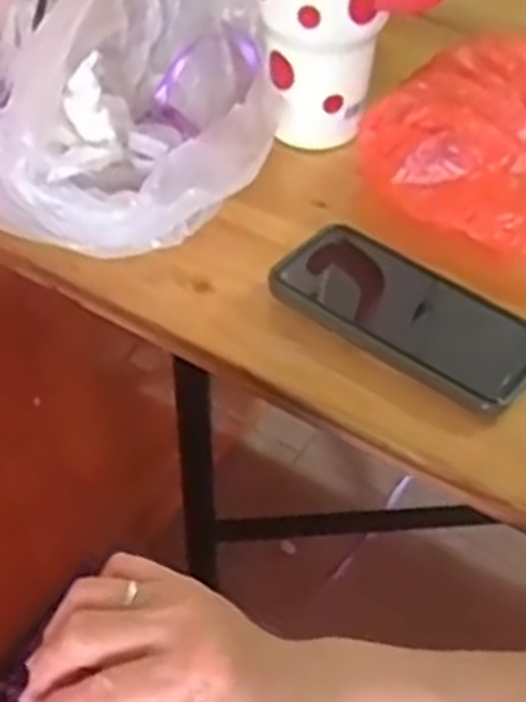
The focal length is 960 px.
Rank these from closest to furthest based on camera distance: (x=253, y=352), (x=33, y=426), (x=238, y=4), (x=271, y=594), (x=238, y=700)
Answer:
(x=238, y=700)
(x=253, y=352)
(x=238, y=4)
(x=33, y=426)
(x=271, y=594)

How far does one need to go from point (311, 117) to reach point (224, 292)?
0.507 feet

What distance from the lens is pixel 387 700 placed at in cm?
40.4

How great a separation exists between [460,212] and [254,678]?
35.9 cm

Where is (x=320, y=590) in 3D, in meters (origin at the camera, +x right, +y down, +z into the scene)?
(0.083, 0.345, 1.340)

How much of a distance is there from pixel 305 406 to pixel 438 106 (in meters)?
0.220

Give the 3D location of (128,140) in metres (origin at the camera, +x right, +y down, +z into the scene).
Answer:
(-0.087, -0.132, 0.649)

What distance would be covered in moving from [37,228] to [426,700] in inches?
14.97

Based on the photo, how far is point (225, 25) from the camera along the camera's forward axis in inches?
28.69

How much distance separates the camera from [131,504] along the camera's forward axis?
1.038 m

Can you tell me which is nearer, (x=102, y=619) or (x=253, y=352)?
(x=102, y=619)

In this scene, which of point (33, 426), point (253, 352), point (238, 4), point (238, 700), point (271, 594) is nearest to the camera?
point (238, 700)

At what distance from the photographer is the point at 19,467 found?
93.9cm

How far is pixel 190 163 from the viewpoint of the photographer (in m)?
0.612

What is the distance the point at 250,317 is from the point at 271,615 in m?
0.861

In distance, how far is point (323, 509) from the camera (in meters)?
1.259

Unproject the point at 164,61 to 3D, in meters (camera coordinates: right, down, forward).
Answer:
(-0.069, -0.197, 0.710)

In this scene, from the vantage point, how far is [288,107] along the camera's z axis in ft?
2.239

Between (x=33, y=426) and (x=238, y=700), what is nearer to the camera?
(x=238, y=700)

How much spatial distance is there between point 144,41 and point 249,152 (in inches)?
5.65

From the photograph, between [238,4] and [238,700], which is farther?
[238,4]

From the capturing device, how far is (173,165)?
616 mm

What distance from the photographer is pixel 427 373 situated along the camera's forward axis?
0.546 metres
